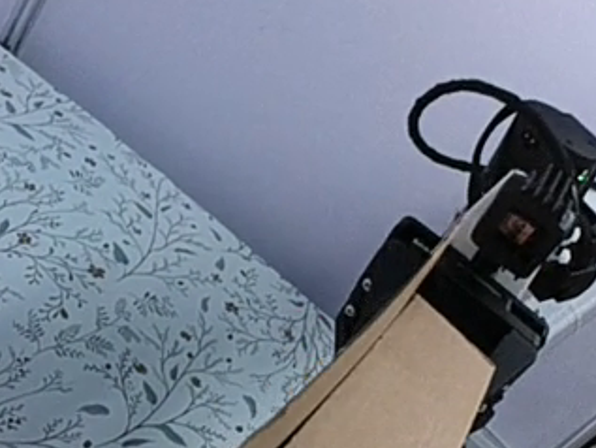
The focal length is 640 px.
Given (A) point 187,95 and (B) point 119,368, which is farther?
(A) point 187,95

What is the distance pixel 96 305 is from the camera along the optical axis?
546mm

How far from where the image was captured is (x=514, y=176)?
0.270 m

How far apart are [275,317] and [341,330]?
391mm

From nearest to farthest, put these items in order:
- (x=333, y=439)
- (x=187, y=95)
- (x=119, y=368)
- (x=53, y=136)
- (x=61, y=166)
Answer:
(x=333, y=439)
(x=119, y=368)
(x=61, y=166)
(x=53, y=136)
(x=187, y=95)

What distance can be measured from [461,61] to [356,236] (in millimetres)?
261

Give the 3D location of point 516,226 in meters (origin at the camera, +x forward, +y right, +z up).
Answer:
(0.278, 0.098, 0.000)

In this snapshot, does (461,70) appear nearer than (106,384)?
No

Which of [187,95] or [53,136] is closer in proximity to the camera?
[53,136]

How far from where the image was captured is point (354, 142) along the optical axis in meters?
0.813

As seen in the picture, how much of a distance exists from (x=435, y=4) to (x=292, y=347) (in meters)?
0.443

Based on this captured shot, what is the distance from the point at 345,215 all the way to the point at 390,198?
0.064 metres

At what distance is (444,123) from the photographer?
2.521 feet

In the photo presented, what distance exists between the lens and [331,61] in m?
0.800

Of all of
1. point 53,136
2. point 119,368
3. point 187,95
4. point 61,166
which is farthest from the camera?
point 187,95

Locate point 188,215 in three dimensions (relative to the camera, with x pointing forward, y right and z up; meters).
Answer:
(0.792, -0.135, 0.011)

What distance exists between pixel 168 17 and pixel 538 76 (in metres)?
0.492

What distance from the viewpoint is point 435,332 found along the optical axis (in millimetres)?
267

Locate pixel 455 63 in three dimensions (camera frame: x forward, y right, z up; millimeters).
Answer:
(758, 196, 196)

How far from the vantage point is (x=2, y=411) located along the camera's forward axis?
390 mm

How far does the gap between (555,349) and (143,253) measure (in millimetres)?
546

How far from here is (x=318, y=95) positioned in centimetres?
81.5

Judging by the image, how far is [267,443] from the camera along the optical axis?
0.166 metres
